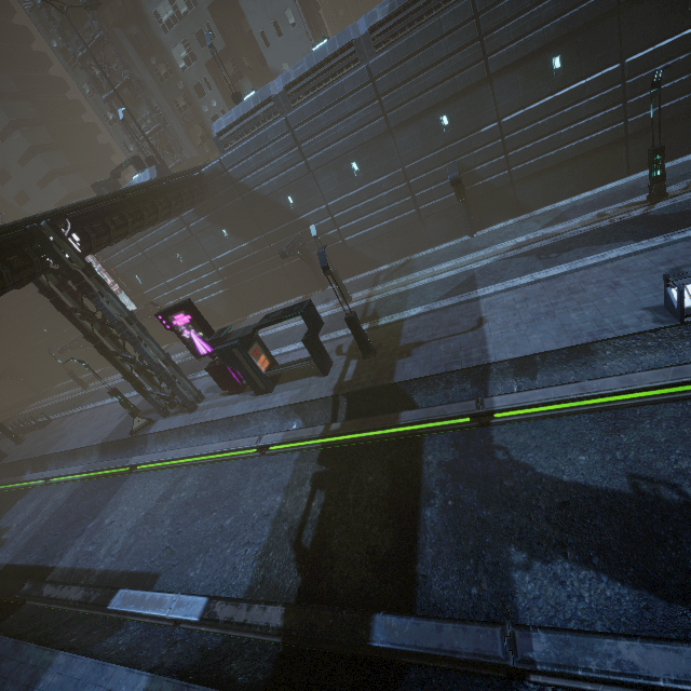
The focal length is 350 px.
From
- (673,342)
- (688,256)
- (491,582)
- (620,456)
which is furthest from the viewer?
(688,256)

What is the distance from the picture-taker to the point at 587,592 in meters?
7.49

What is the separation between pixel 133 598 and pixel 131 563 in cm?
306

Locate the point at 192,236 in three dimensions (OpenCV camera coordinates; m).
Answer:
(-13.14, -9.33, 29.72)

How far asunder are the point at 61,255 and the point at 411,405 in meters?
17.8

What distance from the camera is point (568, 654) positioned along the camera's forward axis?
636 centimetres

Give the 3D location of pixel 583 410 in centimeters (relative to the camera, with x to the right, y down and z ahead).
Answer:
(745, 204, 1080)

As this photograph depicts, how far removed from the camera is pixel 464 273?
1989 cm

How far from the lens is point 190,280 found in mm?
32250

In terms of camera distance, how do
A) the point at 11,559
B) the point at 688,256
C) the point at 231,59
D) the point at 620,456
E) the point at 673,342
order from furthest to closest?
the point at 231,59 > the point at 11,559 > the point at 688,256 > the point at 673,342 > the point at 620,456

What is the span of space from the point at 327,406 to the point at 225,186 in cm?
1992

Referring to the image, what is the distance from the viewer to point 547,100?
19359 mm

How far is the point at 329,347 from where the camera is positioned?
65.6 feet

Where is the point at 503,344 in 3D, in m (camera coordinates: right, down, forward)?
(6.17, -0.02, 13.47)

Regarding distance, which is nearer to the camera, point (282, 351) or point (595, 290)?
point (595, 290)

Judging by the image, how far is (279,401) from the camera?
1761 cm

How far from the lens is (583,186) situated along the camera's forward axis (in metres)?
21.5

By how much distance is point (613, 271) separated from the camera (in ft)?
46.2

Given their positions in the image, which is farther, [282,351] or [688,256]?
[282,351]

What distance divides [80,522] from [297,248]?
21.5 m

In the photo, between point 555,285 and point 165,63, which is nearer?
point 555,285

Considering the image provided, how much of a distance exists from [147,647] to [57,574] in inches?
356

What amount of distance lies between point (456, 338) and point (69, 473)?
84.8 feet
